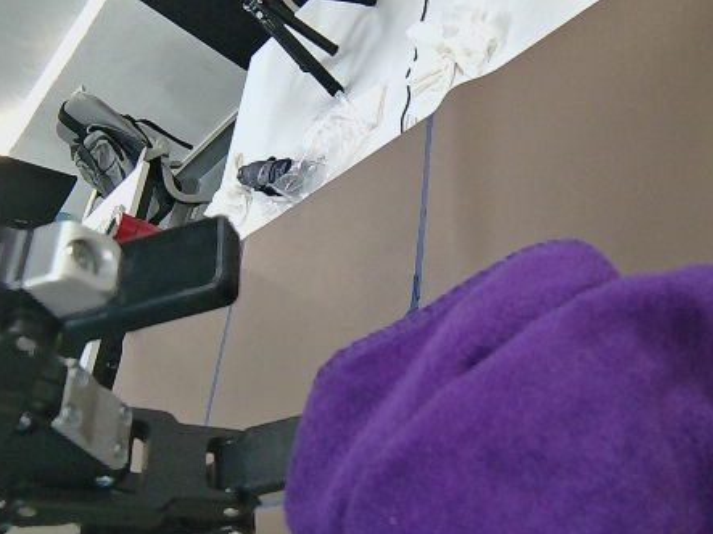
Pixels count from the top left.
Q: how far between pixel column 551, row 232 and pixel column 610, row 110
Use centimetres.
A: Straight line: 10.9 cm.
Q: Estimate the distance between the camera and pixel column 610, row 110. Use centimetres.
A: 59.2 cm from the camera.
Q: is pixel column 314, row 94 more distant from the lens than pixel column 205, row 349
A: yes
